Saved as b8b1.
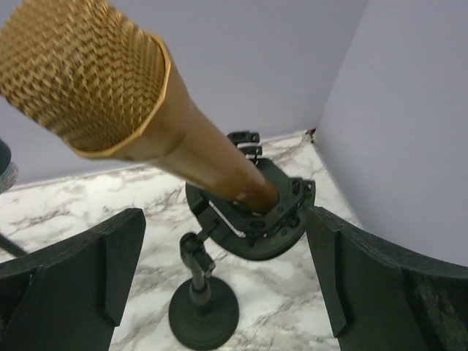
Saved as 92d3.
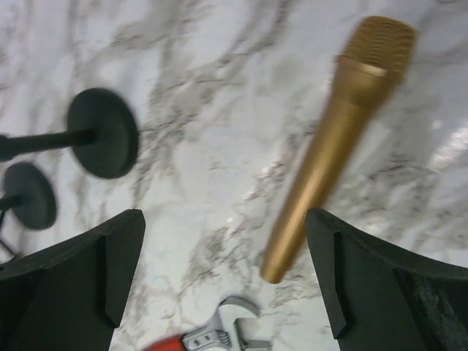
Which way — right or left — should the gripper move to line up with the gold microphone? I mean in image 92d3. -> right
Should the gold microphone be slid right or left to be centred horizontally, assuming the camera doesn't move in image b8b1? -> right
